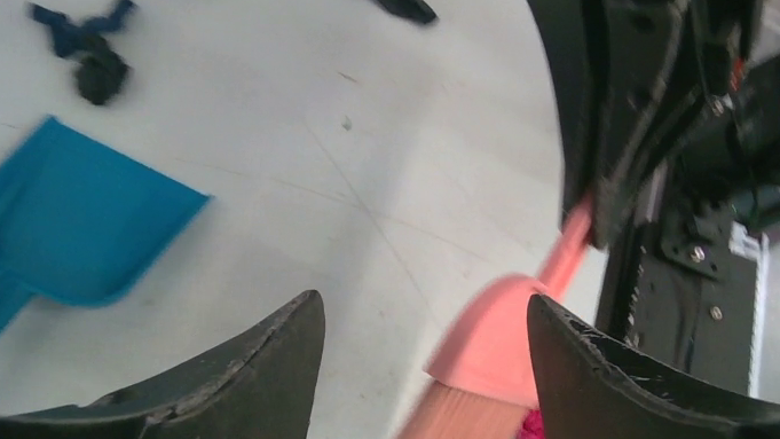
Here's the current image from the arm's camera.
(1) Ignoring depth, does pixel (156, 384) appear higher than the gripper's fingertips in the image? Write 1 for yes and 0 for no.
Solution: 0
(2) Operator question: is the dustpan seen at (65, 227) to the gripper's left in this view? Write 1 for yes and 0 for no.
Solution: 1
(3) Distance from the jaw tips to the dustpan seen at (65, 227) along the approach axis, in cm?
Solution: 14.3
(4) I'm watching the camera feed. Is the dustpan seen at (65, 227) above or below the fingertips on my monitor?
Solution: above
